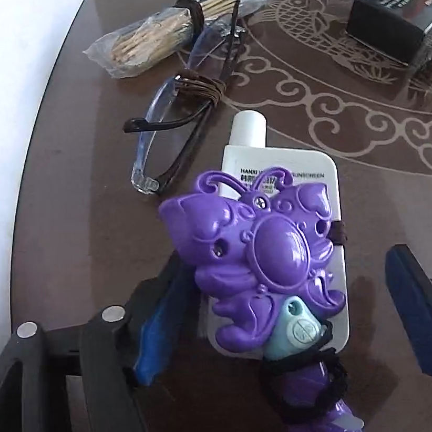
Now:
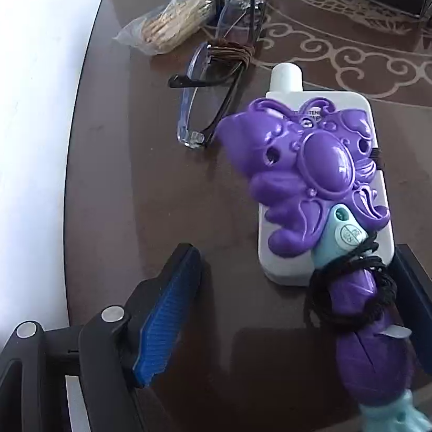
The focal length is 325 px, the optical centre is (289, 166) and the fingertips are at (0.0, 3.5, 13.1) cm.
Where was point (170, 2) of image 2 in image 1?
[146, 20]
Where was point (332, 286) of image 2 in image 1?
[283, 377]
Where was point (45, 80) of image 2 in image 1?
[6, 92]
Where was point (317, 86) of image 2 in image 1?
[286, 138]
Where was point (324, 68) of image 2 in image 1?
[297, 115]
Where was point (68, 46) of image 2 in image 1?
[37, 53]
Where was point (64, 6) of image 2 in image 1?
[39, 8]
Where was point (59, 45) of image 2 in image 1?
[25, 53]
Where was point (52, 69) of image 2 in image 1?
[16, 79]
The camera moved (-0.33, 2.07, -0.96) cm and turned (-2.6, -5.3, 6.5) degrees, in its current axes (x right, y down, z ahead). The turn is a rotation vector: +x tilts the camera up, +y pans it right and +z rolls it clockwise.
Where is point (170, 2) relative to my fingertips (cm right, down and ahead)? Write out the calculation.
In image 1: (146, 20)
Lens distortion: too large to triangulate
Depth by eye ≈ 18.8 cm
Right of the camera ≈ -8.0 cm
Down from the camera ≈ -11.1 cm
Offset = (right, down, depth) − fingertips = (-8.0, -11.1, 18.8) − (0.0, 3.5, 13.1) = (-8.0, -14.6, 5.7) cm
Between the fingers? no
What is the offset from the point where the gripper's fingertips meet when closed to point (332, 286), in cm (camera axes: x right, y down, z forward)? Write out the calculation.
In image 1: (283, 377)
Lens distortion: too large to triangulate
Depth by eye ≈ 9.0 cm
Right of the camera ≈ 1.3 cm
Down from the camera ≈ 3.5 cm
Offset = (right, down, depth) − fingertips = (1.3, 3.5, 9.0) − (0.0, 3.5, 13.1) = (1.3, 0.0, -4.1) cm
Between the fingers? maybe
